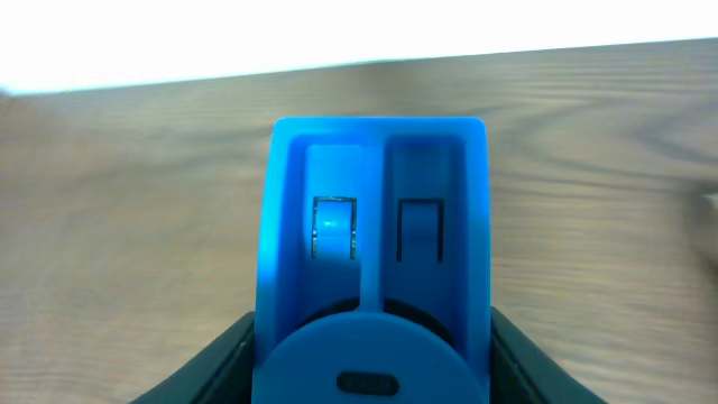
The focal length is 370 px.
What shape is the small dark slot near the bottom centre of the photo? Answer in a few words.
A rounded rectangle
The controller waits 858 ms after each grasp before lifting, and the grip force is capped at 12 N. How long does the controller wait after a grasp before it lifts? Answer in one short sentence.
It waits 858 ms before lifting.
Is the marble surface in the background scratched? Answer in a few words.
It's wood-grained, not marble.
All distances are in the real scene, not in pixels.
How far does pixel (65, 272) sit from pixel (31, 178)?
That's roughly 136 millimetres.
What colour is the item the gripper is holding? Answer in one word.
Blue
